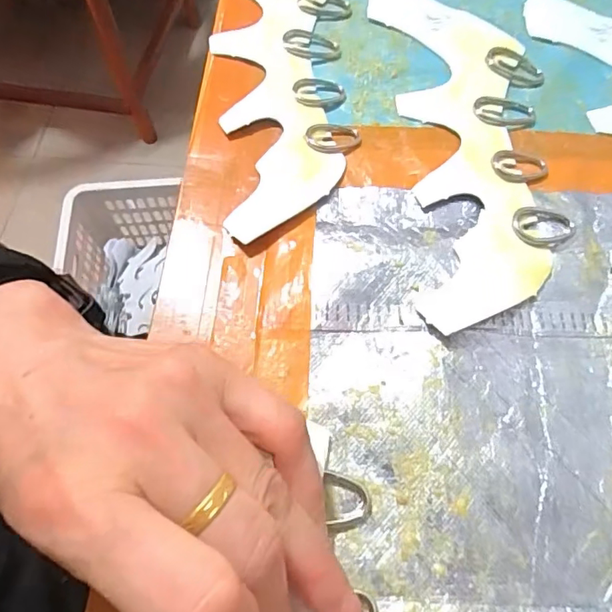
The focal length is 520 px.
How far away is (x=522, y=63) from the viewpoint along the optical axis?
0.278m

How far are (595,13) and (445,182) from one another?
170mm

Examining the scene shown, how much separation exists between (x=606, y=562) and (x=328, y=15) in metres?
0.299

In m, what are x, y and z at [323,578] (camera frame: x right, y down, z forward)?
(0.006, 0.081, 0.170)

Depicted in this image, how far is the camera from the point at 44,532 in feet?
0.441

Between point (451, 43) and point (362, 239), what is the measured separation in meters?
0.144

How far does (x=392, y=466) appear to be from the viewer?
0.201 meters

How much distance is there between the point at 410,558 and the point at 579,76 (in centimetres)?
26.1

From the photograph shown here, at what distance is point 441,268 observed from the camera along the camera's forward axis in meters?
0.226

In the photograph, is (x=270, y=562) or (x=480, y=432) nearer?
(x=270, y=562)

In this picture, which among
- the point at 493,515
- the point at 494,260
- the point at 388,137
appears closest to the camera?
the point at 493,515

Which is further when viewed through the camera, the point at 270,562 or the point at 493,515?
the point at 493,515

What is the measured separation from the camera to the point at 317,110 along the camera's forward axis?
26.7 centimetres

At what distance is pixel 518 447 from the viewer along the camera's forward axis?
0.668ft

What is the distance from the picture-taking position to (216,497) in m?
0.145

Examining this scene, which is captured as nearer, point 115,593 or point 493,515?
point 115,593

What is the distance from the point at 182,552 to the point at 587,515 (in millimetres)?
147

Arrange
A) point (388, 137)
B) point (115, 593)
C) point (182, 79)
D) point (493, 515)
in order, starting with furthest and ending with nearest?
point (182, 79) → point (388, 137) → point (493, 515) → point (115, 593)

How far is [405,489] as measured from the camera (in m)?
0.198

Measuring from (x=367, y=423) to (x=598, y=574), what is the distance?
0.091m

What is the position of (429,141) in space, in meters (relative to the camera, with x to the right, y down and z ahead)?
(0.064, -0.086, 0.258)

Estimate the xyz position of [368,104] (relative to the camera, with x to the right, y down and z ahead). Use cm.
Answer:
(3.4, -11.1, 27.0)

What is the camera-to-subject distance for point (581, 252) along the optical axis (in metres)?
0.231
